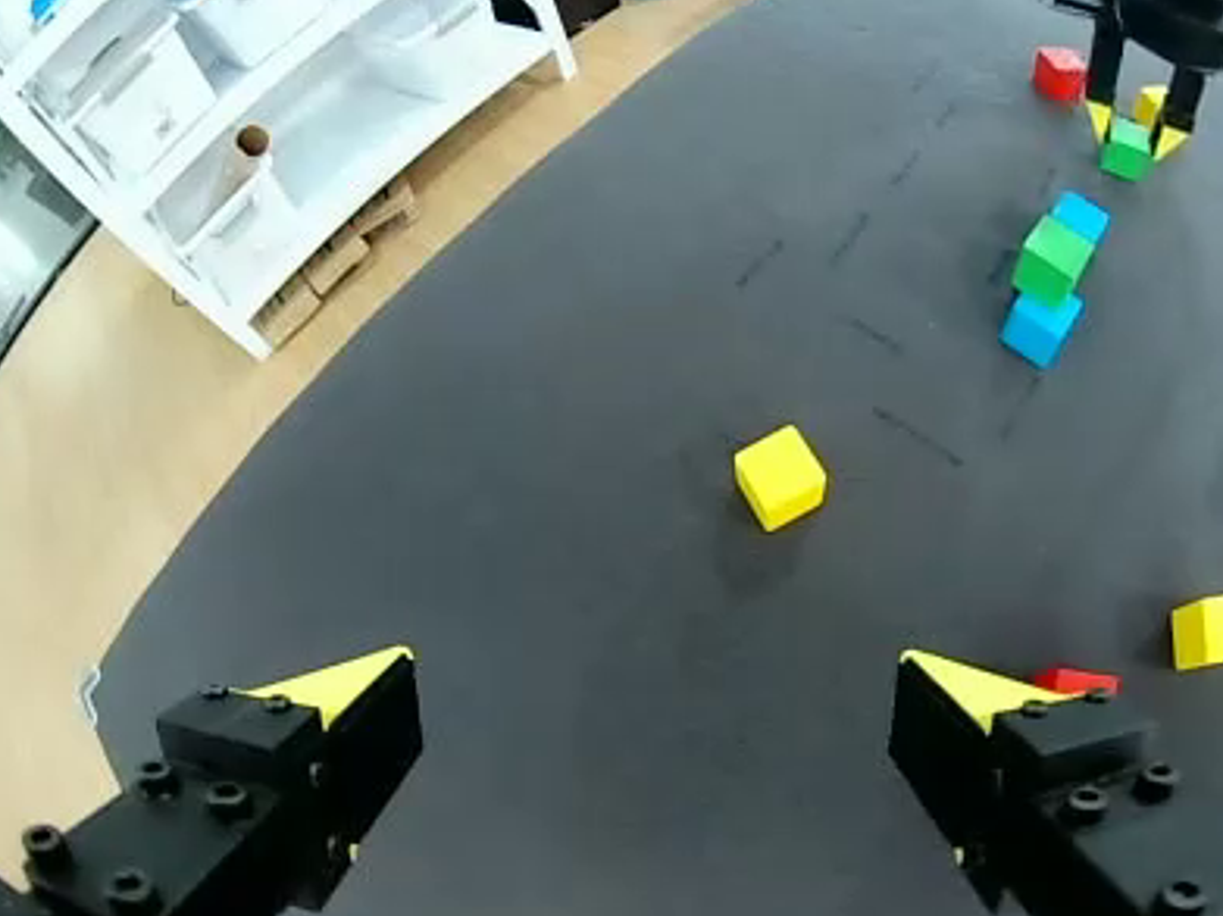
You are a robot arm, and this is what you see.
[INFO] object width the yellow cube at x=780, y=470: 0.034 m
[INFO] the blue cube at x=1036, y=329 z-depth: 0.285 m
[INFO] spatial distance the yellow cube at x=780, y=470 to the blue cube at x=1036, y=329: 0.152 m
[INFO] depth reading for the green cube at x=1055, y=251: 0.264 m
